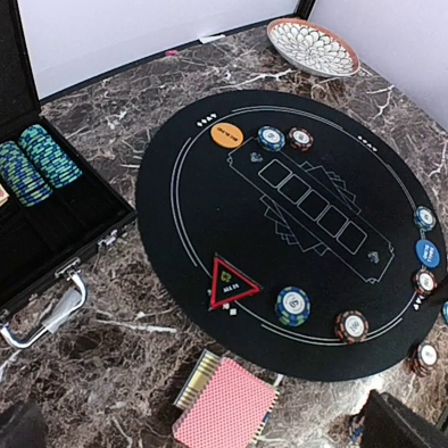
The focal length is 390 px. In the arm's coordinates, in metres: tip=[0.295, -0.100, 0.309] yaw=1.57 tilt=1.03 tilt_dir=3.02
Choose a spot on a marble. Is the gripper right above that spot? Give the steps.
Marble: pixel (105, 380)
Spot straight below the gripper: (144, 444)
Gap right in the image ~ -0.041 m
Gap up in the image ~ 0.063 m
Image right, in the arm's axes = (cos(yaw), sin(yaw)) = (cos(1.57), sin(1.57)) = (0.001, 1.000)
Image up, in the arm's axes = (-sin(yaw), cos(yaw)) = (-1.000, 0.001)
Move = gap right * image right + gap up * image up = -0.041 * (0.001, 1.000) + 0.063 * (-1.000, 0.001) = (-0.063, -0.041) m
Goal = tip + move = (0.295, -0.100) + (-0.063, -0.041) = (0.232, -0.141) m
Distance to move = sqrt((-0.063)**2 + (-0.041)**2) = 0.075 m
Lined up (within 0.02 m)? 0.075 >= 0.02, so no
